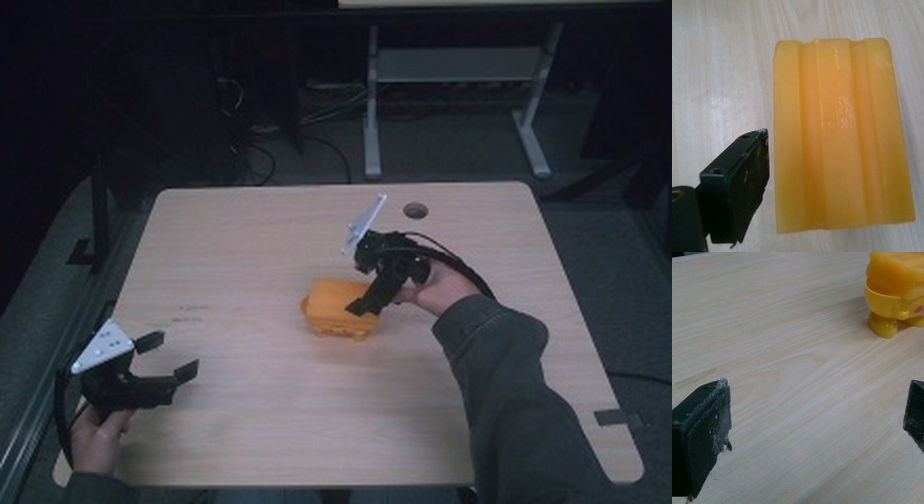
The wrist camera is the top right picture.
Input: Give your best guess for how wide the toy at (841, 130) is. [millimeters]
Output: 70 millimeters
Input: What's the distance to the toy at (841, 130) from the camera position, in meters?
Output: 0.123 meters
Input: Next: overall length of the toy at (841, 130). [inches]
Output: 4.2 inches
